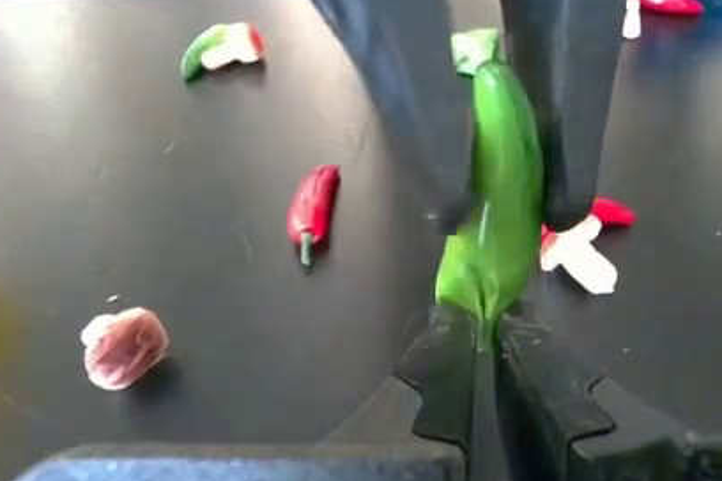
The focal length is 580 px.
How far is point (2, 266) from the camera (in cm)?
24.4
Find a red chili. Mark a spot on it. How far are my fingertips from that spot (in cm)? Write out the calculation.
Where the fingertips would meet: pixel (485, 333), depth ≈ 11.0 cm
Red chili: pixel (312, 204), depth ≈ 25.6 cm
Forward = object depth − fingertip depth = 25.6 − 11.0 = 14.6 cm
Right of the fingertips ≈ -6.4 cm
Down from the fingertips ≈ -3.2 cm
Distance = √(forward² + right² + down²) = √(14.6² + (-6.4)² + (-3.2)²) = 16.3 cm
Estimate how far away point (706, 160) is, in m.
0.29
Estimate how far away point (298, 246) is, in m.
0.25
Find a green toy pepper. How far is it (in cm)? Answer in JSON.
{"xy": [503, 158], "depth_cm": 9.7}
